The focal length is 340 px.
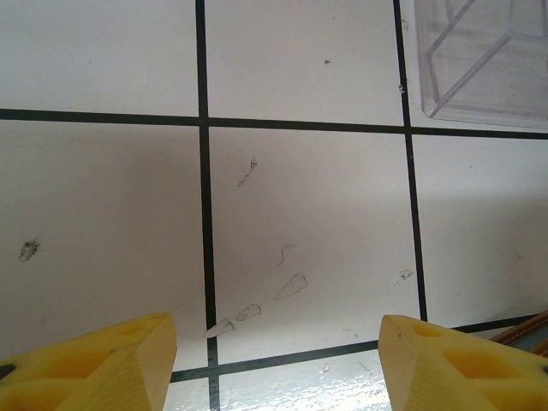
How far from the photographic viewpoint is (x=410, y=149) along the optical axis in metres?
0.167

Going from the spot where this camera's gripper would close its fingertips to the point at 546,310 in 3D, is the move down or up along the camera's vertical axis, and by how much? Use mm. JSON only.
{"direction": "down", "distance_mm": 21}

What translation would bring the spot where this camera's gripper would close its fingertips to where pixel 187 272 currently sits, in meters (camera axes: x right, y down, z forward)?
(-0.035, -0.009, 0.039)

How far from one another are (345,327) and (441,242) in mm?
65

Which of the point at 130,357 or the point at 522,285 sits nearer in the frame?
the point at 130,357

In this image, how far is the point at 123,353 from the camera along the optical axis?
6.9 centimetres

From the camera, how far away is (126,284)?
0.415 ft

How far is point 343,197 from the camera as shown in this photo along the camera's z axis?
155 millimetres

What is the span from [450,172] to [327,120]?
0.072m

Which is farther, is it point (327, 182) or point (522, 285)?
point (522, 285)

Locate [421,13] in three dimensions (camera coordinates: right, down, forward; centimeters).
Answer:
(7.9, -10.3, 17.7)

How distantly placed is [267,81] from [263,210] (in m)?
0.057

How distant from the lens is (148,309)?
0.128 metres

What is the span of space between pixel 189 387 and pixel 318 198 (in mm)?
92

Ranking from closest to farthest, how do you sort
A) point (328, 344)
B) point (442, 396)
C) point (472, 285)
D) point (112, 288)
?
1. point (442, 396)
2. point (112, 288)
3. point (328, 344)
4. point (472, 285)

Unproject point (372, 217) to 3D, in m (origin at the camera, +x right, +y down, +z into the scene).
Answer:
(0.046, 0.004, 0.158)

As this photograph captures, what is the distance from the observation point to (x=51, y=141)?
0.407ft

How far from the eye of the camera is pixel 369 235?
0.156 m

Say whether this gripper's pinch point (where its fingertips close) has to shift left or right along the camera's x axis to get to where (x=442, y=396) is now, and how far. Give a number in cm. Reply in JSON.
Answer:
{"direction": "right", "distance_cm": 2.9}

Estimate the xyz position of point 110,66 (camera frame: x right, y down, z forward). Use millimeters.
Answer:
(-64, -56, 132)

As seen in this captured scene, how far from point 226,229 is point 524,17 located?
21.3 cm

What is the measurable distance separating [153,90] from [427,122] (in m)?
0.132

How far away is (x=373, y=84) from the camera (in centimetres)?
16.5

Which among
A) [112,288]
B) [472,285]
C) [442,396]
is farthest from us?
[472,285]

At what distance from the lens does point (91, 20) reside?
132mm

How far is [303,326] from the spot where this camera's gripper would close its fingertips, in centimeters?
5.4
